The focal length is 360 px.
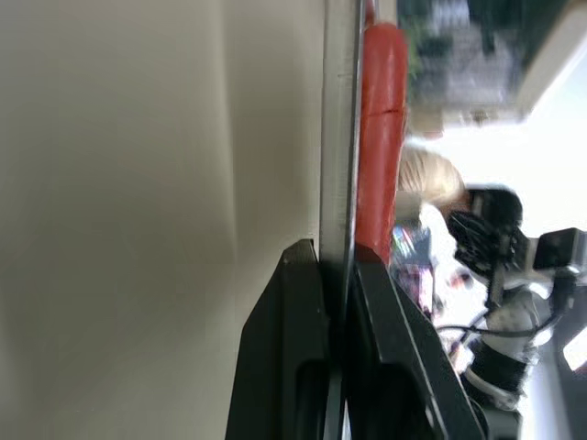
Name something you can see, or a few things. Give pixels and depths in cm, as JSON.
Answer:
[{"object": "sausage", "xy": [381, 137], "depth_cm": 8.9}]

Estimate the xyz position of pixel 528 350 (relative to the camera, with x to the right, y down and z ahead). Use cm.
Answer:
(24.2, 13.2, 36.3)

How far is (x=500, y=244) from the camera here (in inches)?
14.09

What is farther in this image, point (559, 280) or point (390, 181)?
point (559, 280)

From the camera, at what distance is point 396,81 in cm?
8.9

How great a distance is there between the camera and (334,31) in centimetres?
6.6

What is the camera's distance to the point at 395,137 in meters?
0.09

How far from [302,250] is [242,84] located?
0.12 m

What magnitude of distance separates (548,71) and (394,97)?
0.37 meters

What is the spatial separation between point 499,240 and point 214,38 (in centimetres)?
33.3

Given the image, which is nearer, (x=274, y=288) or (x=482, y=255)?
(x=274, y=288)

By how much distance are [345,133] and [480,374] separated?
1.325 ft

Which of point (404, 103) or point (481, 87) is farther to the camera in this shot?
point (481, 87)

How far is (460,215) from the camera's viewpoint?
39.3 centimetres

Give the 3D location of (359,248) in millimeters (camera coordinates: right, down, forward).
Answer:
(15, 6, 80)

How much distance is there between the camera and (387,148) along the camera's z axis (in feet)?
0.29

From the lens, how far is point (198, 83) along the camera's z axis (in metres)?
0.14

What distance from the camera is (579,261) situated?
31.0 centimetres
